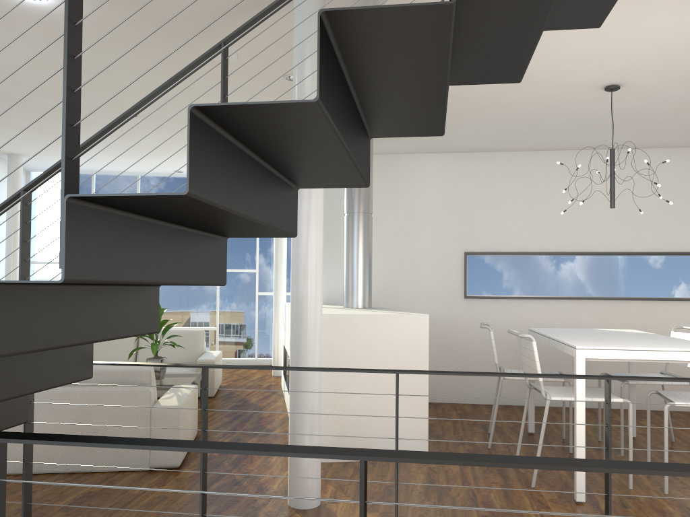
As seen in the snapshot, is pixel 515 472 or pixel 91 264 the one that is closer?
pixel 91 264

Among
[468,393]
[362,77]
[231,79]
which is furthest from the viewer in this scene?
[468,393]

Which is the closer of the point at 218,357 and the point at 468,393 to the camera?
the point at 468,393

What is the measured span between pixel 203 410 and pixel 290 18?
2098 millimetres

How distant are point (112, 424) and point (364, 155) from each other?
2206 mm

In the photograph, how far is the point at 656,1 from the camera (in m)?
2.49

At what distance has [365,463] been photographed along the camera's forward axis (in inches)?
39.8

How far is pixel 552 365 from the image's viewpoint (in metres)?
5.10

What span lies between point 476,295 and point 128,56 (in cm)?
335

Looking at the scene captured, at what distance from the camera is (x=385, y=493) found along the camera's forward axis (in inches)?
114

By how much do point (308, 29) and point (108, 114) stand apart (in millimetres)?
2801

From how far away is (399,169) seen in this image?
17.5ft

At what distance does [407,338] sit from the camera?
3.48 m

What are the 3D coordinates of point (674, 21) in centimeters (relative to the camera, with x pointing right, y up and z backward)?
(147, 113, -267)

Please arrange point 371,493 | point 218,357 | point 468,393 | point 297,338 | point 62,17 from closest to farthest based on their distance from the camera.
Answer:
point 297,338 < point 371,493 < point 62,17 < point 468,393 < point 218,357

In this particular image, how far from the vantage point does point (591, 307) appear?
16.6 feet

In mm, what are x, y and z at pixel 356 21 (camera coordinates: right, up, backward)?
(22, 478, -1128)

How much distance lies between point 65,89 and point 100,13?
2.30 m

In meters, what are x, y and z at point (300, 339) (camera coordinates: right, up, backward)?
(-0.20, -0.30, -2.69)

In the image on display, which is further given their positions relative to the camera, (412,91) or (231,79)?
(231,79)

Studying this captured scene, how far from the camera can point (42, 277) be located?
740 cm

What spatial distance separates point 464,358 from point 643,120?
233 cm

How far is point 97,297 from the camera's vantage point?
1.70 meters
